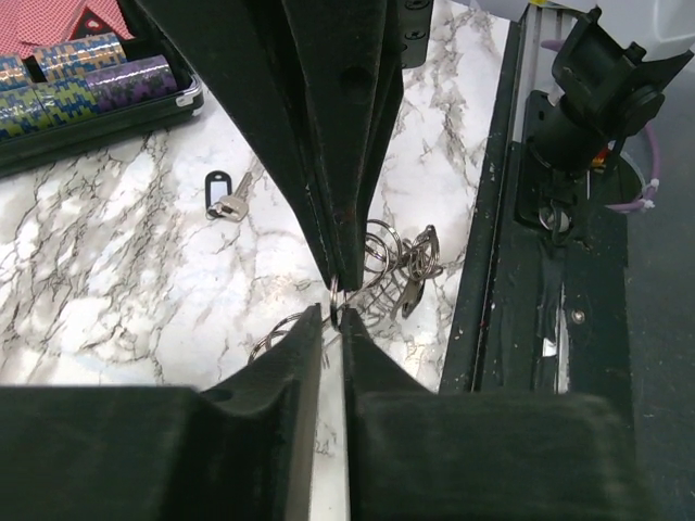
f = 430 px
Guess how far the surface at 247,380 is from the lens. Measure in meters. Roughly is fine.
0.08

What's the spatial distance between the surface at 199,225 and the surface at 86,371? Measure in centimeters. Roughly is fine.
13

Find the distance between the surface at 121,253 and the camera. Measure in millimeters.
325

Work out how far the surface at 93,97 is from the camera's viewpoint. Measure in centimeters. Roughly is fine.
34

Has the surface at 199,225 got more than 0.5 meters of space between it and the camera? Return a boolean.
False

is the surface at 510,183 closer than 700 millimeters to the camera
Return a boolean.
True

